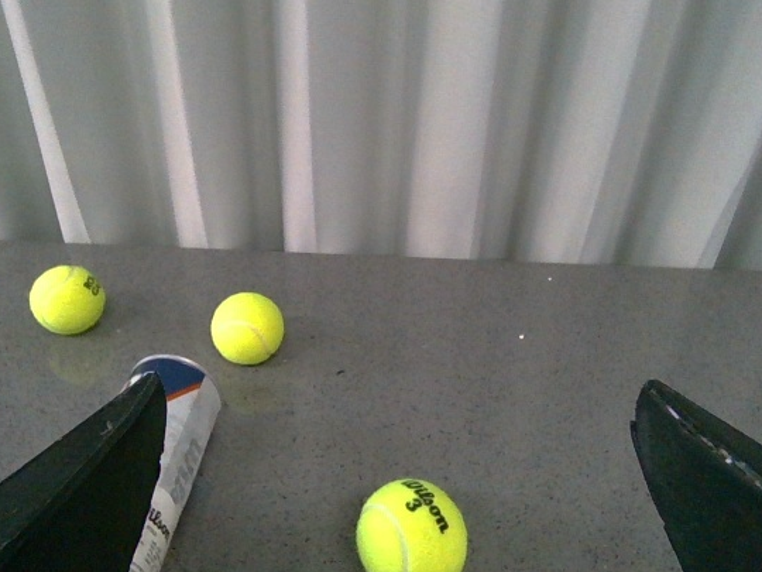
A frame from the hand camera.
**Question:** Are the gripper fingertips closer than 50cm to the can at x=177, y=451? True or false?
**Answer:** true

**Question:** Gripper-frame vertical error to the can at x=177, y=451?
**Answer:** down: 22.9cm

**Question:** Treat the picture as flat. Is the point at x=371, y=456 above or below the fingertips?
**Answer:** below

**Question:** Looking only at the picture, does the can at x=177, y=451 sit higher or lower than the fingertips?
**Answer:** lower

